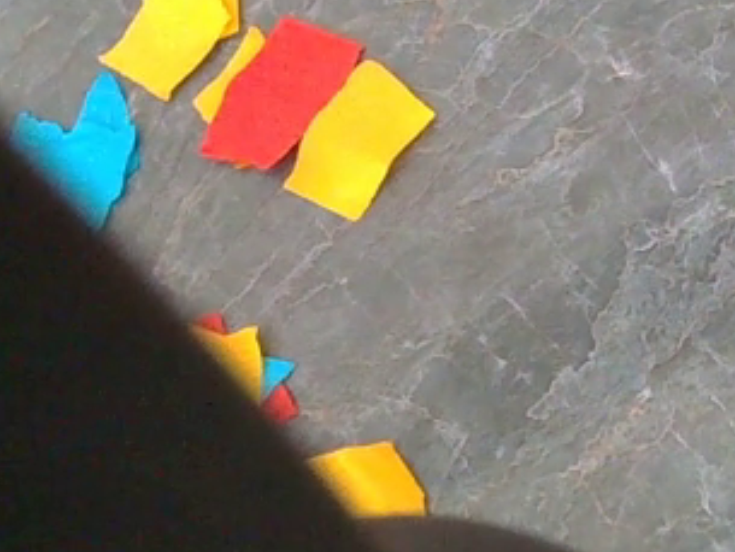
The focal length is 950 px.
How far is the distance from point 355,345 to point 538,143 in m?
0.09

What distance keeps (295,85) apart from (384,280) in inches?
3.61

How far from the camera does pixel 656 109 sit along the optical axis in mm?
294

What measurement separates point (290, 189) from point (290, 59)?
0.180 ft

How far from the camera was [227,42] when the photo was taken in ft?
1.29

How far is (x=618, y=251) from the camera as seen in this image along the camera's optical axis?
286 mm

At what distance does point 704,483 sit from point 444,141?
0.472 feet

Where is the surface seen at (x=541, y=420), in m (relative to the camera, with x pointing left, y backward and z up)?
(-0.053, -0.283, -0.044)

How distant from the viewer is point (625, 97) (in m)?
0.30

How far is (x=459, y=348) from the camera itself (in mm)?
303

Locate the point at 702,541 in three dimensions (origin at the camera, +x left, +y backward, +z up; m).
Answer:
(-0.091, -0.251, -0.072)

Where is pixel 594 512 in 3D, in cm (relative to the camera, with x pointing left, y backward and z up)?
(-6.5, -26.7, -6.8)

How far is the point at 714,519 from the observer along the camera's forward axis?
0.25 metres

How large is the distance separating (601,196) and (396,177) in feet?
0.25

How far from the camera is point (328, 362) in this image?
0.33m

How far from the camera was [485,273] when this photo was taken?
30.6 cm

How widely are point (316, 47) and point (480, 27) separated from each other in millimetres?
68

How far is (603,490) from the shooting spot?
0.27 m
